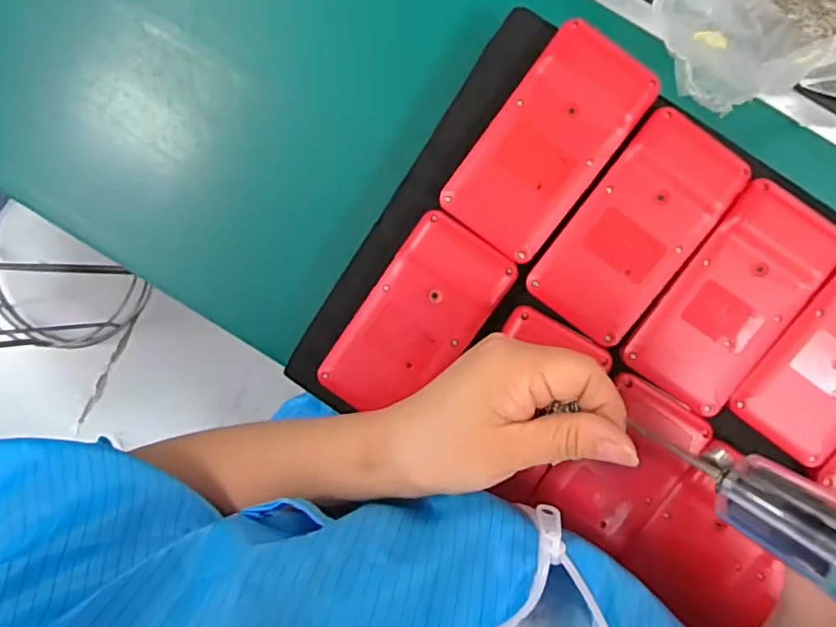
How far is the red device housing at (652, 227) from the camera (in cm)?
31.0
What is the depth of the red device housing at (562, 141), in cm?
31.0
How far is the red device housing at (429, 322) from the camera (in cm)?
32.8
